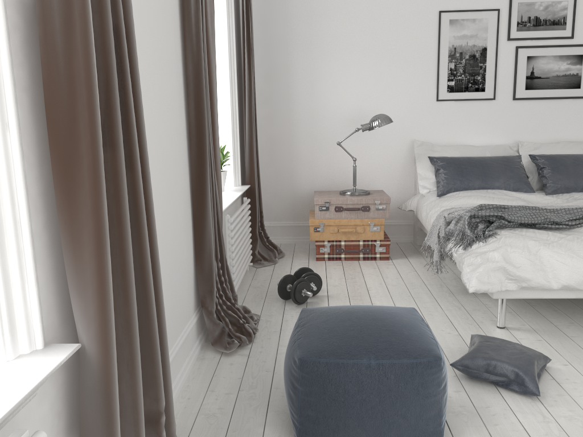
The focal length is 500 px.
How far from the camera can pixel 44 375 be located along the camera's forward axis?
40.6 inches

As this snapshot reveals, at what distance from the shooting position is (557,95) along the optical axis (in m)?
4.73

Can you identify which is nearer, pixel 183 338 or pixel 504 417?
pixel 504 417

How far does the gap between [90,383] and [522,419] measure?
1668 millimetres

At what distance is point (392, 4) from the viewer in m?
4.66

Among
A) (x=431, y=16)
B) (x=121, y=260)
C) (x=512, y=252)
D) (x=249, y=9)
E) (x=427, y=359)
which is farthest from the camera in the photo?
(x=431, y=16)

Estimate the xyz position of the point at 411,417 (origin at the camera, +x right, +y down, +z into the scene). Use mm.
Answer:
(414, 689, 1744)

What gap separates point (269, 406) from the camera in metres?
2.14

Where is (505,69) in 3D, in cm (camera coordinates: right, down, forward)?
(200, -140, 471)

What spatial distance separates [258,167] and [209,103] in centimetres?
173

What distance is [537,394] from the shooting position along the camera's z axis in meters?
2.12

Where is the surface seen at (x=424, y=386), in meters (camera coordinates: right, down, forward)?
(0.46, 0.58, 1.74)

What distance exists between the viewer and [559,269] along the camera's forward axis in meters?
2.67

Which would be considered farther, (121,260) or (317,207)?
(317,207)

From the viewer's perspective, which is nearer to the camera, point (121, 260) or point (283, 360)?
point (121, 260)

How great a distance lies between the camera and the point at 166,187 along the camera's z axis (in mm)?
2182

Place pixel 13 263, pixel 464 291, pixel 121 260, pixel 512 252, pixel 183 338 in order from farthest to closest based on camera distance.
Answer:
pixel 464 291 → pixel 512 252 → pixel 183 338 → pixel 121 260 → pixel 13 263

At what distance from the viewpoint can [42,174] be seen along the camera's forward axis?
119cm

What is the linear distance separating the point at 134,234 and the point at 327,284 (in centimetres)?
252

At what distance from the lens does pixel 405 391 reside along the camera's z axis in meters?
1.73

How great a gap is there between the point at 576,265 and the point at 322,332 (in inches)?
62.3

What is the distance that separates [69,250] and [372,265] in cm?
332

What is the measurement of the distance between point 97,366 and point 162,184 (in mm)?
1069
